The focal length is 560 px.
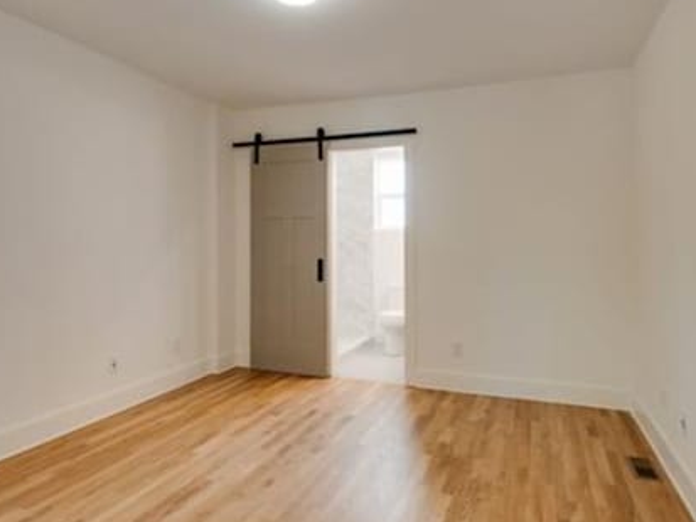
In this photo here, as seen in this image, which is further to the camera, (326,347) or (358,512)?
(326,347)

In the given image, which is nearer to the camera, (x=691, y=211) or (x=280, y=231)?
(x=691, y=211)

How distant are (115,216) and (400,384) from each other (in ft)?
8.69

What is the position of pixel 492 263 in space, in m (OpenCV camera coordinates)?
(1.15, 0.02, 4.49)

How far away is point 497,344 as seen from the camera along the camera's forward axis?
4484mm

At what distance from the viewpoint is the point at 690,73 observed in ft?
8.63

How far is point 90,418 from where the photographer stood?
3676mm

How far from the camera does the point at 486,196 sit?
450cm

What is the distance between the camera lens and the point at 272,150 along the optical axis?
203 inches

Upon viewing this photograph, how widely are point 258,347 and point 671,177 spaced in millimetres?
3667

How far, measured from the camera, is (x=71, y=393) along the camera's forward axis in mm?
3554

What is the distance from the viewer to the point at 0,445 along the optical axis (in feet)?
10.0

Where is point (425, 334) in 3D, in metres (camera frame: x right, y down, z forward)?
(0.64, 0.61, 4.68)

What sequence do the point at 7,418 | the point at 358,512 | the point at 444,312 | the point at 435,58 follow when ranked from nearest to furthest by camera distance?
the point at 358,512
the point at 7,418
the point at 435,58
the point at 444,312

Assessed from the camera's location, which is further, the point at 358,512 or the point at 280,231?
the point at 280,231

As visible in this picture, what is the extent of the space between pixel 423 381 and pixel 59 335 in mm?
2789

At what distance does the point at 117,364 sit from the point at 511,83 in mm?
3650

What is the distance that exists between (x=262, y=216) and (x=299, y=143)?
0.77 metres

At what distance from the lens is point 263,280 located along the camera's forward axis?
208 inches

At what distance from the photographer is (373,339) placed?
679cm

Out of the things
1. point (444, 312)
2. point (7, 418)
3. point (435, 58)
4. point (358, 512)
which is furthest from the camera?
point (444, 312)

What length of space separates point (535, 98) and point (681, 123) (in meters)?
1.68

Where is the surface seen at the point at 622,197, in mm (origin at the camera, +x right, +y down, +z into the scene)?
(1998, -461, 4140)
